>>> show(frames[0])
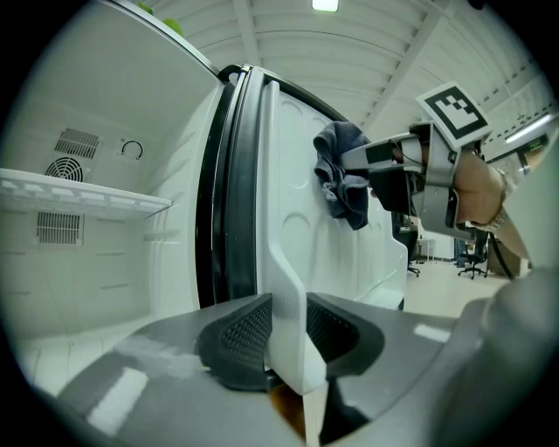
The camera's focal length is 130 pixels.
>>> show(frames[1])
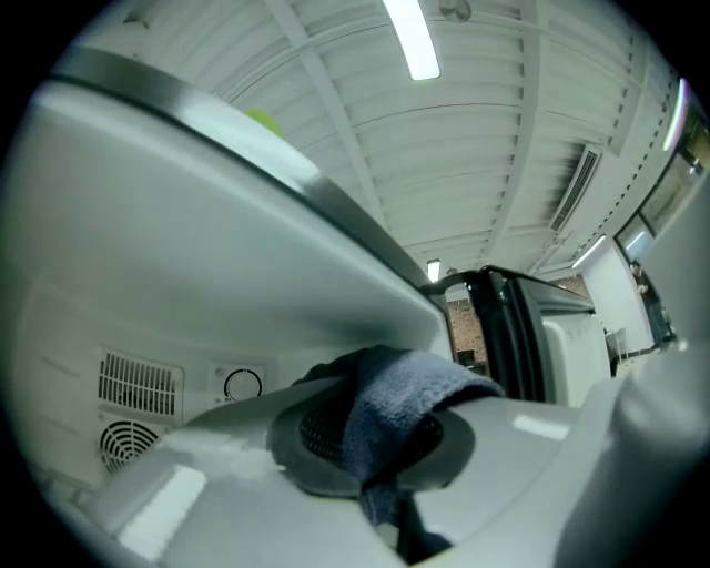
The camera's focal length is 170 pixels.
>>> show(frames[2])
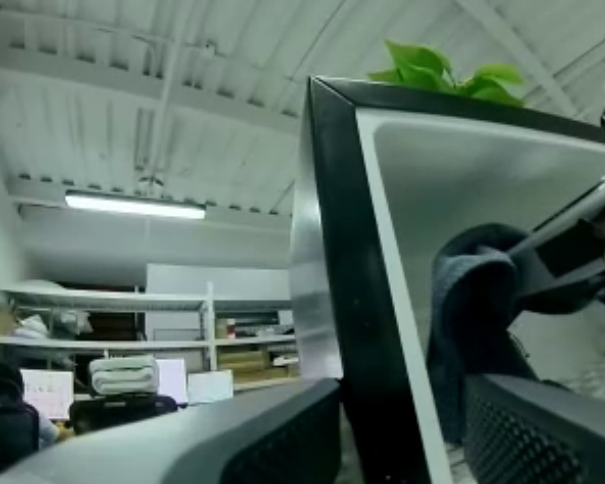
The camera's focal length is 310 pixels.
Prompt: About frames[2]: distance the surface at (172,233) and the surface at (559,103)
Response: ~438.2cm

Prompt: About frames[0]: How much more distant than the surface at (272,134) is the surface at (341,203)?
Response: ~4.7cm

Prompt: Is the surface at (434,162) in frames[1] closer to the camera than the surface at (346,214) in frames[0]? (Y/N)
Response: N

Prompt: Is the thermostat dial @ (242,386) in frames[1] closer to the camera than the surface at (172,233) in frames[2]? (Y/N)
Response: Y

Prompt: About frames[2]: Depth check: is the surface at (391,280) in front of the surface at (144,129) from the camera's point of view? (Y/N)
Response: Y

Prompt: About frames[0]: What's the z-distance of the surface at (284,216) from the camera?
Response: ~14.2cm

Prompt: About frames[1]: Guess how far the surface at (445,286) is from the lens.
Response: ~11.5cm

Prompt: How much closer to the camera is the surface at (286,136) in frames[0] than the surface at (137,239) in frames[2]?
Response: 369.6cm

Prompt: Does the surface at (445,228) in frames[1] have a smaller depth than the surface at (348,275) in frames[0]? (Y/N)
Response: N

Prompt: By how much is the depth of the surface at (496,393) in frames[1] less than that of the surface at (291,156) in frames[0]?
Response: 9.3cm

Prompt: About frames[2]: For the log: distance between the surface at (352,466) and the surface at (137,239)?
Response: ~427.5cm

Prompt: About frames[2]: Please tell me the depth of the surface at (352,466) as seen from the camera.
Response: ~10.4cm

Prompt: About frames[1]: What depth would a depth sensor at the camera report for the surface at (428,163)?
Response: ~140.5cm

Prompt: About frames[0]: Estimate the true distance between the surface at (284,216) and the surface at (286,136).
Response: ~10.9cm

